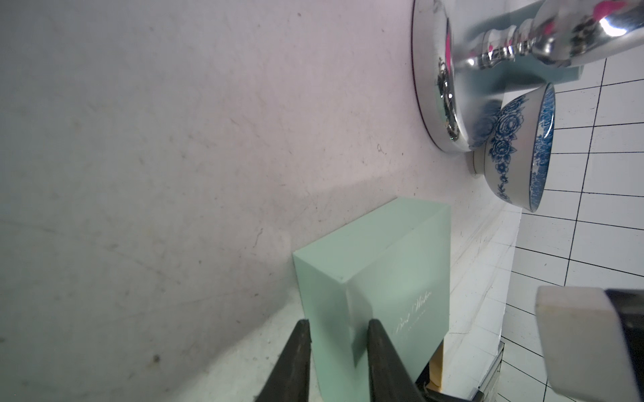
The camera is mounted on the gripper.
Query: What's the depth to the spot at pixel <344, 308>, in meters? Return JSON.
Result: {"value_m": 0.084}
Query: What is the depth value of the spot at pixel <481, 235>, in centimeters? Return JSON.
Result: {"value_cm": 32.1}
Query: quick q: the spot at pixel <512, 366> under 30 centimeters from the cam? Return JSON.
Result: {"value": false}
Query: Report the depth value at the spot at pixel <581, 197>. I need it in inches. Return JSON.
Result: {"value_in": 19.9}
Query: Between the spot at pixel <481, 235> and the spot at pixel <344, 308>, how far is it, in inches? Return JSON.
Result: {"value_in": 12.6}
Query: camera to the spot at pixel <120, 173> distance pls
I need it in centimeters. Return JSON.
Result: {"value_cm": 6.3}
